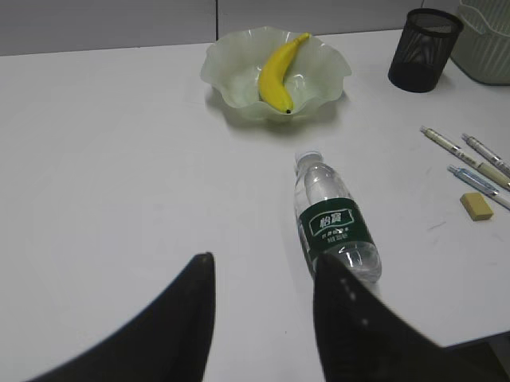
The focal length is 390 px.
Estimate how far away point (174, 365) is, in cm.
7.2
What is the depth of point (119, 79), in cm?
60.8
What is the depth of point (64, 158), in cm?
48.6
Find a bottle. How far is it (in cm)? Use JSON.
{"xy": [335, 227], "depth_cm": 37.8}
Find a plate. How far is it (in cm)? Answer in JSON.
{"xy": [232, 79], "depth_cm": 60.4}
